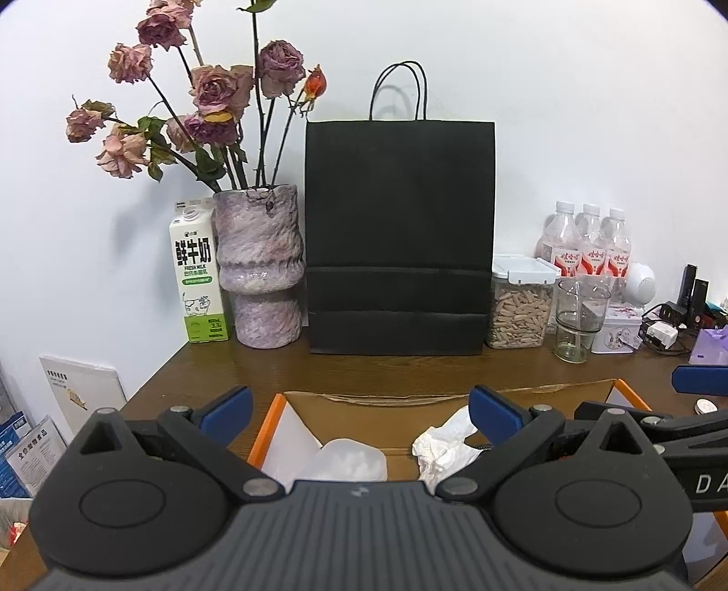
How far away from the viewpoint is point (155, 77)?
45.7 cm

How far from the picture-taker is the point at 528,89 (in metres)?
0.44

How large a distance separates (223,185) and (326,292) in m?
0.22

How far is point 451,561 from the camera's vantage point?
39mm

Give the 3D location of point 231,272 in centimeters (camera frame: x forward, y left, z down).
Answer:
(45.5, 18.4, -4.4)

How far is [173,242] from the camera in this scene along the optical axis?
18.28 inches

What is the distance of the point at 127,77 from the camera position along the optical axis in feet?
0.97

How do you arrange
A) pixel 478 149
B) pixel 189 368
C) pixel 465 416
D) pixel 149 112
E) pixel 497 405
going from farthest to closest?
pixel 149 112, pixel 189 368, pixel 478 149, pixel 465 416, pixel 497 405

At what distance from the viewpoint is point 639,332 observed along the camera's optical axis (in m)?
0.44

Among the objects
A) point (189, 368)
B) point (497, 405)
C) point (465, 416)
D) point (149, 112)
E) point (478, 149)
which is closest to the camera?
point (497, 405)

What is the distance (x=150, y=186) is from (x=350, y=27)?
46.6cm

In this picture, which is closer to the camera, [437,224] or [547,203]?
[437,224]

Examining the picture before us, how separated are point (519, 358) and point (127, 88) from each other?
2.893ft

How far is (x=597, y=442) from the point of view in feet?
0.22

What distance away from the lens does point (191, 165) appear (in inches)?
15.66

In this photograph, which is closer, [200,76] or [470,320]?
[200,76]

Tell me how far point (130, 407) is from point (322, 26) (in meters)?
0.64

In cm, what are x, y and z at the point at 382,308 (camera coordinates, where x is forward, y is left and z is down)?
(46.8, -2.9, 0.7)

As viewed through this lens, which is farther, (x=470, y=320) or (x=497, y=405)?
(x=470, y=320)

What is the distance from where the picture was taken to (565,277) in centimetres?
47.6

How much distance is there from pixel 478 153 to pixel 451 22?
276mm

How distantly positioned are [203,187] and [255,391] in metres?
0.38

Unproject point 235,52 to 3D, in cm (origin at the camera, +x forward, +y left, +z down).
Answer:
(44.4, 22.0, -44.1)
